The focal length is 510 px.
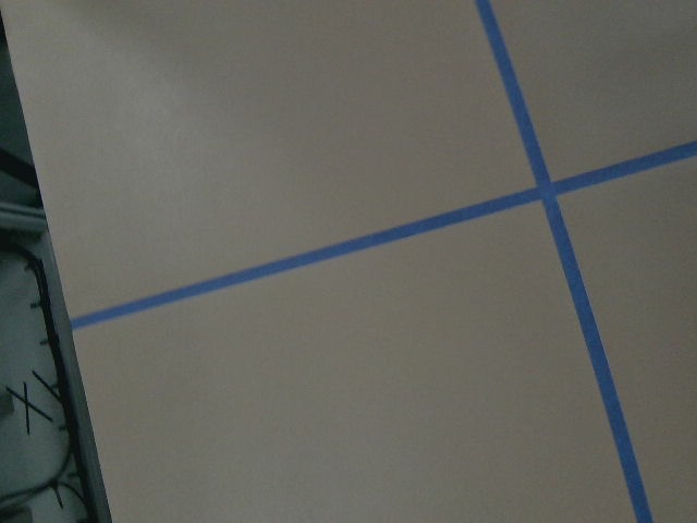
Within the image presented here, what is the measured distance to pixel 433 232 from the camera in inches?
14.78

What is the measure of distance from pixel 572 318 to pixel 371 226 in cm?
15.7

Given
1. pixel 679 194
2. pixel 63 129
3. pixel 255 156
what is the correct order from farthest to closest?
pixel 63 129 → pixel 255 156 → pixel 679 194

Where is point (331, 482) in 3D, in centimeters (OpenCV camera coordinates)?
(-1.3, 16.5, 38.5)

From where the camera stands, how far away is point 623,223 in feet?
1.147

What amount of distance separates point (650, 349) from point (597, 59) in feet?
0.672

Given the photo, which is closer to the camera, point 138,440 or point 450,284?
point 450,284

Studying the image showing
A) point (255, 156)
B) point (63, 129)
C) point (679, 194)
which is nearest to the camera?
point (679, 194)

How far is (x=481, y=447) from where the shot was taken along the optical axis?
364 millimetres

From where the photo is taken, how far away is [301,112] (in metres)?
0.400

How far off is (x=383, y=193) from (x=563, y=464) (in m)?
0.231

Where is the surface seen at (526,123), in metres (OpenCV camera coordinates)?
(0.128, -0.101, 0.365)

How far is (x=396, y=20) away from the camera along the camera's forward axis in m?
0.387

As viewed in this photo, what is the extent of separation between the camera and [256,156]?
0.406m

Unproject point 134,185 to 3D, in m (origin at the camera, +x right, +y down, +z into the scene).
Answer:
(-0.181, -0.066, 0.427)

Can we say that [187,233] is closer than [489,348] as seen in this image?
No

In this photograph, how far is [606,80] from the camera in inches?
13.97

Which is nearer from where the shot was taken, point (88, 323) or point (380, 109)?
point (380, 109)

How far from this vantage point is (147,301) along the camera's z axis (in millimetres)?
421

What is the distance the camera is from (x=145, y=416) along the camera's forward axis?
0.418 m

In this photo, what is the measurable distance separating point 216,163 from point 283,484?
26.0 centimetres

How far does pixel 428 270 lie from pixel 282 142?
153mm

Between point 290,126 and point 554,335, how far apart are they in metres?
0.252
